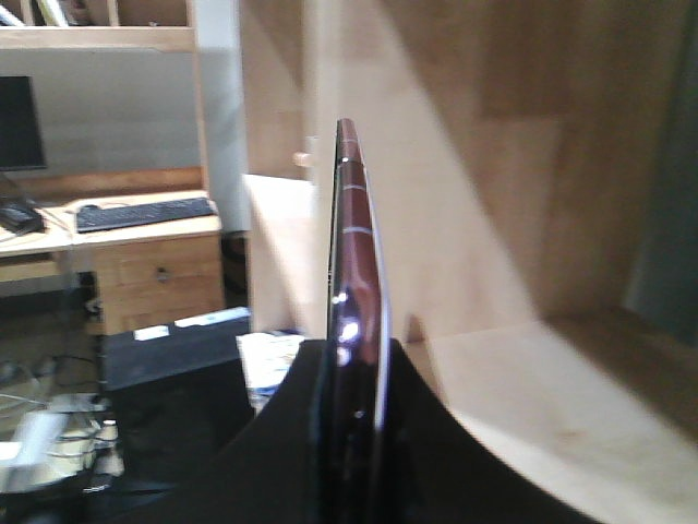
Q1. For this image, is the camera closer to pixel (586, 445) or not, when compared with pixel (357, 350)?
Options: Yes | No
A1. No

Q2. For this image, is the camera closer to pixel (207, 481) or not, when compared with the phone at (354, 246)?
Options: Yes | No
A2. Yes

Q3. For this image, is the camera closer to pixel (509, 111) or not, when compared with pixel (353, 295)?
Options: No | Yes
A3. No

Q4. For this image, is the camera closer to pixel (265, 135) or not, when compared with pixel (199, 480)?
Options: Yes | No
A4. No

